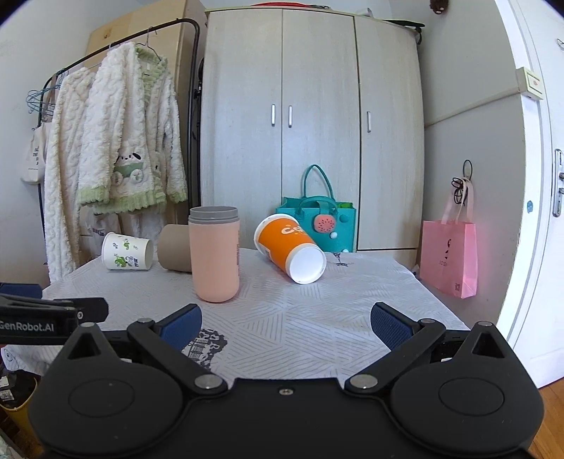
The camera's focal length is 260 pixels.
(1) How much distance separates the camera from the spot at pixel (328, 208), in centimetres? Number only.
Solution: 92.8
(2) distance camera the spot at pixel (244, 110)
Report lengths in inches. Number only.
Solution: 39.5
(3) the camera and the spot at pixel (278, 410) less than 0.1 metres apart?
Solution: Yep
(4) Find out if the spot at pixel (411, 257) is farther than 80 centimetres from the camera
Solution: Yep
